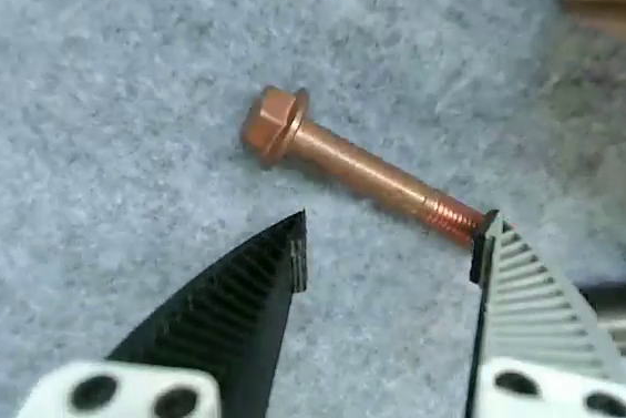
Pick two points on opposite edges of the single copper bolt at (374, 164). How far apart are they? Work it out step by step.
True size ≈ 5.3 cm
Endpoints: (248, 111), (454, 198)
Apparent size = sqrt((454 - 248)^2 + (198 - 111)^2) = 224 px
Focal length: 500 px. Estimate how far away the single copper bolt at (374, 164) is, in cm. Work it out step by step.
Distance from the camera = focal length * true size / apparent size = 500 * 5.3 / 224 = 11.8 cm
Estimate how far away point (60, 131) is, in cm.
11.4
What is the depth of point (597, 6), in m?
0.100
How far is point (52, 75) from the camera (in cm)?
11.0
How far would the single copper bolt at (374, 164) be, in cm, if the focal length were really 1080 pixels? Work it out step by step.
Distance from the camera = focal length * true size / apparent size = 1080 * 5.3 / 224 = 25.6 cm
